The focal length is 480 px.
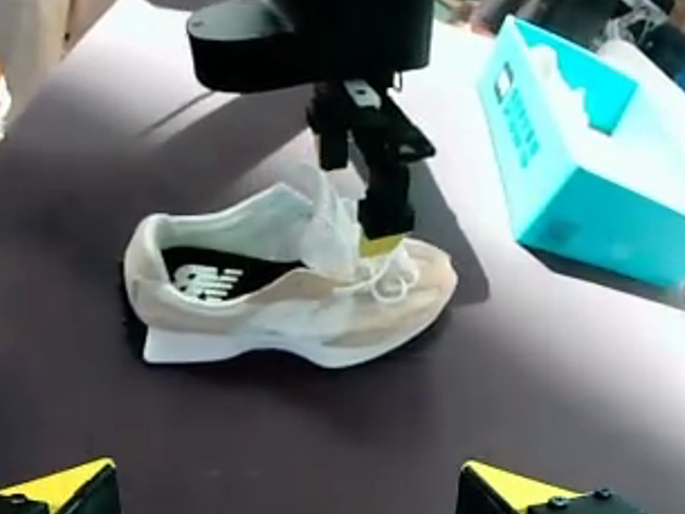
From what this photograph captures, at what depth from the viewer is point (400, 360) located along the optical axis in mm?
421

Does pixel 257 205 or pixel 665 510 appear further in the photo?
pixel 665 510

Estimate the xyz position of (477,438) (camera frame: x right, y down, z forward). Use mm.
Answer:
(125, 161, 394)

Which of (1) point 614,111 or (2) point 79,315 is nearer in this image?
(2) point 79,315

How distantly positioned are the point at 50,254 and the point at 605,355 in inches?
24.04

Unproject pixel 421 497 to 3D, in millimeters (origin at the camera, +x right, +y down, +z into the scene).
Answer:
(69, 196, 351)

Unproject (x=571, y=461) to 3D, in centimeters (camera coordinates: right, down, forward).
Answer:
(23.5, 19.6, 40.2)

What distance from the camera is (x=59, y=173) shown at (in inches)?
17.70

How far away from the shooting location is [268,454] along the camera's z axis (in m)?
0.343

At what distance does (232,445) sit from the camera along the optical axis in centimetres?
33.9

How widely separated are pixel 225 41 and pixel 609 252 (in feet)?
1.777

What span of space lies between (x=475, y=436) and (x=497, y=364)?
0.267ft

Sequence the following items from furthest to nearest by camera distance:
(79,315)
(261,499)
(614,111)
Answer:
1. (614,111)
2. (79,315)
3. (261,499)

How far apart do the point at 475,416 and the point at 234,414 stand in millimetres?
216

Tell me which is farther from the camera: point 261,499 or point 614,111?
point 614,111

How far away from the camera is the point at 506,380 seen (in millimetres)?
437

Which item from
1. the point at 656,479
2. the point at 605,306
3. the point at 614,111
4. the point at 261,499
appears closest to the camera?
the point at 261,499

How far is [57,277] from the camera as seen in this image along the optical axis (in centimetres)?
38.0

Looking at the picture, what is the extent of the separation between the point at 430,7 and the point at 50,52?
3.336 ft

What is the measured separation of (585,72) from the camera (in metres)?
0.713

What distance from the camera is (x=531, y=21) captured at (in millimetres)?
1241

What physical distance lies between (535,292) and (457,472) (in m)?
0.237

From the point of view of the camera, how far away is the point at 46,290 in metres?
0.369
